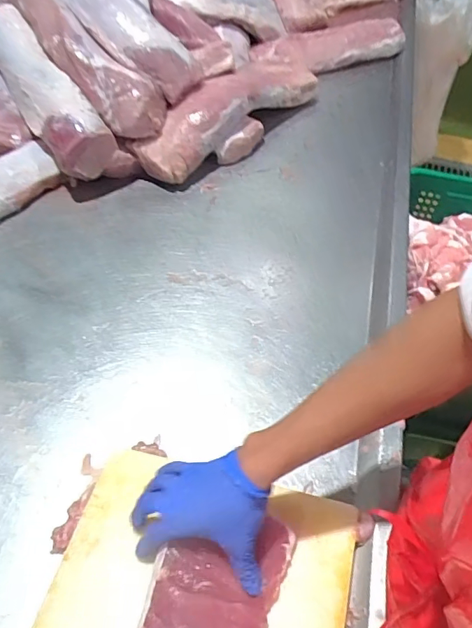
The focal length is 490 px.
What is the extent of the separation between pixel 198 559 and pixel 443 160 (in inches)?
105.30

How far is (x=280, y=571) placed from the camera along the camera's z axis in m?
0.486

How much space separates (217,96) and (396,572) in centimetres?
88.7

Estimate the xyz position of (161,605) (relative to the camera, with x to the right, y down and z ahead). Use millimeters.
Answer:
(-71, 282, 455)

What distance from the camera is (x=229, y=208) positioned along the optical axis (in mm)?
931

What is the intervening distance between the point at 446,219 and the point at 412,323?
34.76 inches

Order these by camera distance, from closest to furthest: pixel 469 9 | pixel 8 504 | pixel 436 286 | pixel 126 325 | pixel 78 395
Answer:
pixel 8 504, pixel 78 395, pixel 126 325, pixel 436 286, pixel 469 9

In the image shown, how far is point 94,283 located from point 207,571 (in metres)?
0.500

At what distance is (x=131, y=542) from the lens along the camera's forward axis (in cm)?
51.8

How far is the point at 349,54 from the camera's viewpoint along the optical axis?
1.358 m

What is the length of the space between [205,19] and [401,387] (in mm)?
1118

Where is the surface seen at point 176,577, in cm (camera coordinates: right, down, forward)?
(-5.9, 26.2, 46.9)

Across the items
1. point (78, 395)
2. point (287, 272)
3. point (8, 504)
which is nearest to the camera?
point (8, 504)

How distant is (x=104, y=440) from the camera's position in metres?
0.628

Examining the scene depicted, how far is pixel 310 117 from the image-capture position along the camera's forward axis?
3.829 ft

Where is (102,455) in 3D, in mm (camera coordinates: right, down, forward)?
(-171, 182, 616)

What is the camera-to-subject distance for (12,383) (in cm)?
68.8

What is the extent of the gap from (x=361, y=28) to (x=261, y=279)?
3.470 ft

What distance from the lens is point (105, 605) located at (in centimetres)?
48.8

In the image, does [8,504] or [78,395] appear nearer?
[8,504]

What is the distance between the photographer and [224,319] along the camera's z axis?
2.476 ft

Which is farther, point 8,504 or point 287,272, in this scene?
point 287,272

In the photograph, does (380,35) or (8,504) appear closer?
(8,504)
